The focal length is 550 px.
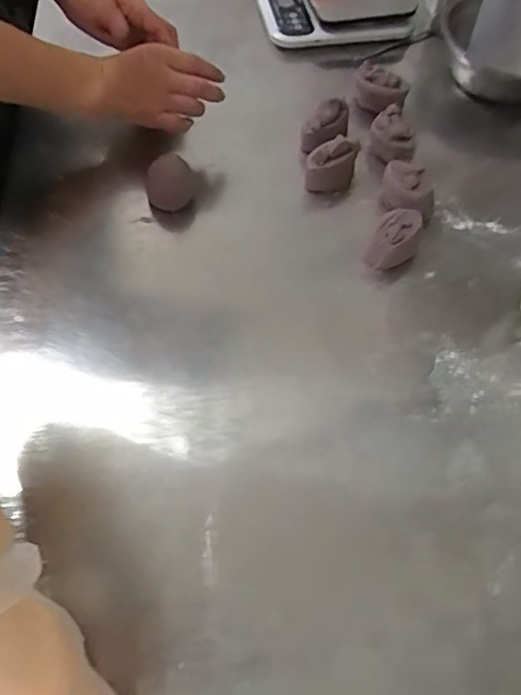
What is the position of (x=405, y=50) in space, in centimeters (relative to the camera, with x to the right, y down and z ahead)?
(19.9, -41.0, 75.5)

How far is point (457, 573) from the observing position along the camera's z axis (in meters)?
0.417

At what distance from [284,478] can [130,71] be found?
1.457ft

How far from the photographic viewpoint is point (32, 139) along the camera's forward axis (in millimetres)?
760

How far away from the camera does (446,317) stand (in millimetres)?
550

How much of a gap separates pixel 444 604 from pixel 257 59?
0.679 metres

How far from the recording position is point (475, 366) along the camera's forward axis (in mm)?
509

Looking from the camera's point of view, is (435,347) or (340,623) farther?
(435,347)

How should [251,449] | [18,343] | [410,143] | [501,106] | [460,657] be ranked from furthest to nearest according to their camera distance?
[501,106] → [410,143] → [18,343] → [251,449] → [460,657]

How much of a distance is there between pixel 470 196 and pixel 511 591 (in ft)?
1.958

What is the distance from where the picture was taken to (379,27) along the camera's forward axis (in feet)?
2.383

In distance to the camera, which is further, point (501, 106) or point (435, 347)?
point (501, 106)

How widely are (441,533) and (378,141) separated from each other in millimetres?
427

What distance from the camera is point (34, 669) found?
1.009ft

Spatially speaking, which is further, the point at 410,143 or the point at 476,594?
the point at 410,143

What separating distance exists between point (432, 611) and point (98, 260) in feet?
1.473

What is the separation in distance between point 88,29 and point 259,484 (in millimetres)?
552

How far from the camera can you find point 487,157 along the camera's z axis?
2.519 feet

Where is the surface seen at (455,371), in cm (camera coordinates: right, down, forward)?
(17.9, 2.2, 50.3)

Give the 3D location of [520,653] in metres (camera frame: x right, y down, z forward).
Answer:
(0.184, 0.216, 0.387)

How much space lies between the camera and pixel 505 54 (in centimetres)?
77.2

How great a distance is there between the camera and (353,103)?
68.8 cm

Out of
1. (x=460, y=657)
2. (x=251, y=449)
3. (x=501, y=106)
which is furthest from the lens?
(x=501, y=106)
